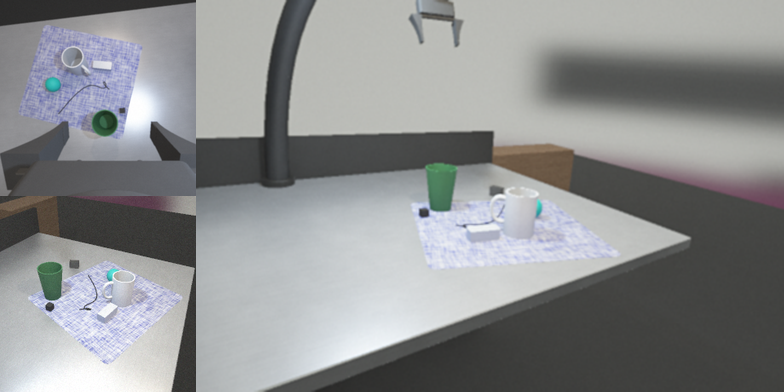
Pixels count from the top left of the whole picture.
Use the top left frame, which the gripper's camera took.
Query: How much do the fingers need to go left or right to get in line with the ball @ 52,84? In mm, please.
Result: 206 mm to the left to line up with the ball @ 52,84.
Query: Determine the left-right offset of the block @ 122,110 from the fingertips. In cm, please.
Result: It's 4.8 cm to the right.
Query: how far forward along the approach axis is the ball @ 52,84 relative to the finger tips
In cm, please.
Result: About 38.4 cm, forward only.
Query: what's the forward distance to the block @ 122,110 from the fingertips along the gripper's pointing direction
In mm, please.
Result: About 380 mm.
